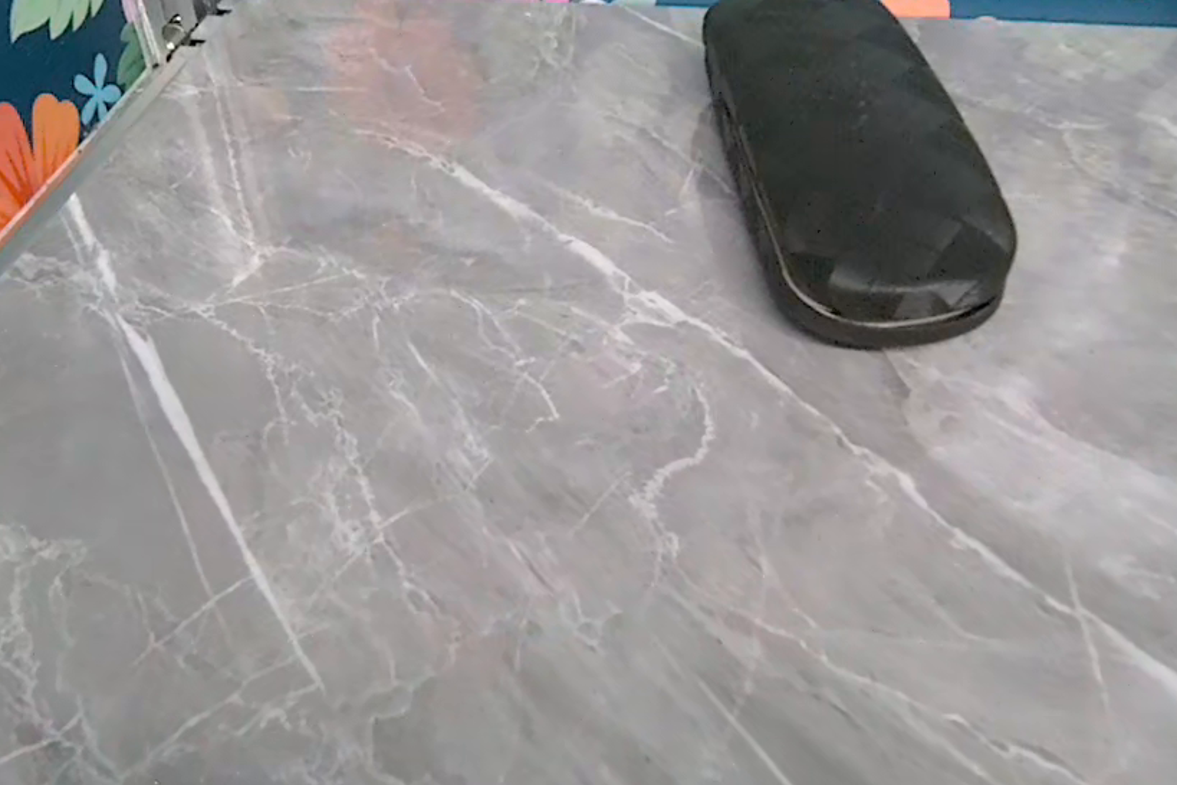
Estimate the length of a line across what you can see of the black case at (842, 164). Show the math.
True size ~ 6.3 cm
Edges: (742, 198), (965, 124)
Size in the image = sqrt((965 - 742)**2 + (198 - 124)**2) = 235 px
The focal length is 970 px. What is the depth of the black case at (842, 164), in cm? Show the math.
Distance = focal length * true size / size in the image = 970 * 6.3 / 235 = 26.0 cm
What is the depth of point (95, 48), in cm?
43.4
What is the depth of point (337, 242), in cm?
31.2
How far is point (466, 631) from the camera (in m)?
0.21
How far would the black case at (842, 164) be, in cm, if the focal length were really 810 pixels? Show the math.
Distance = focal length * true size / size in the image = 810 * 6.3 / 235 = 21.7 cm
